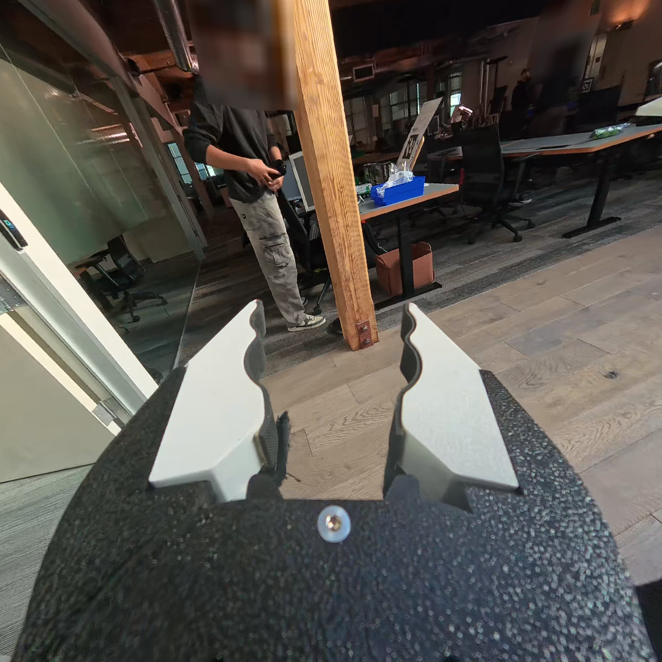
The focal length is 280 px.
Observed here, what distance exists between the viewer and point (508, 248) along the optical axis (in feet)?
8.38

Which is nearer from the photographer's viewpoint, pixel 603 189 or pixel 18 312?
pixel 18 312

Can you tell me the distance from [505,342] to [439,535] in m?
1.78

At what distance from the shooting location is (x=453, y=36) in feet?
14.20

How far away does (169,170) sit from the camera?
433.7 centimetres

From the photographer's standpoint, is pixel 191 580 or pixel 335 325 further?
pixel 335 325

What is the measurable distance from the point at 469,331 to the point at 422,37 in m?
5.04

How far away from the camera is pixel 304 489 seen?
1120 millimetres

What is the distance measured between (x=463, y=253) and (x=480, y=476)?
297.8cm

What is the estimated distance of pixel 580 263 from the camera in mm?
2070

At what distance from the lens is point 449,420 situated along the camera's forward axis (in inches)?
2.89

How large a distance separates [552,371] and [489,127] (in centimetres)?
203.5

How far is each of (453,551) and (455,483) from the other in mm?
17

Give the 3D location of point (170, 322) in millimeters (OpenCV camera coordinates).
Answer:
(-1617, -89, 2799)

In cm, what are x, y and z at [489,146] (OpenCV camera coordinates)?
(131.9, -153.7, 231.7)

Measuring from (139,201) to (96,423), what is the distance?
7.271ft

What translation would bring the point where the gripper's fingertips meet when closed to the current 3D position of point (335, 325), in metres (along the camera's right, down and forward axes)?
(0.036, -0.024, 1.880)

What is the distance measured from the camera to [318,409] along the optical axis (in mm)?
1444

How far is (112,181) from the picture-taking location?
2.16 m

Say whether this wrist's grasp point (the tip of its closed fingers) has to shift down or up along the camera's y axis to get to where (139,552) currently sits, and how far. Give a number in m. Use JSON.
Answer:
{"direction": "down", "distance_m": 0.054}

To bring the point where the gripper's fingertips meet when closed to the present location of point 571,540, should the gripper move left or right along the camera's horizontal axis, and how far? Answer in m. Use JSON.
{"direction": "right", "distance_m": 0.044}

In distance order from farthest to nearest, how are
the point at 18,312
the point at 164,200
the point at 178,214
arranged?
the point at 178,214 → the point at 164,200 → the point at 18,312

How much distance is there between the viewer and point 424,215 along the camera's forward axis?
3.97m

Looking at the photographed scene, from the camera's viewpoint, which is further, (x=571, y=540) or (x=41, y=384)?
(x=41, y=384)

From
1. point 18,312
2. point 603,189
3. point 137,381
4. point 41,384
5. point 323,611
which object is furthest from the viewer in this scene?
point 603,189

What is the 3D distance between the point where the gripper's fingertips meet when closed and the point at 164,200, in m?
4.75

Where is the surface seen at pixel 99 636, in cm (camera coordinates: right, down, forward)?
(-3.2, 4.2, 3.8)
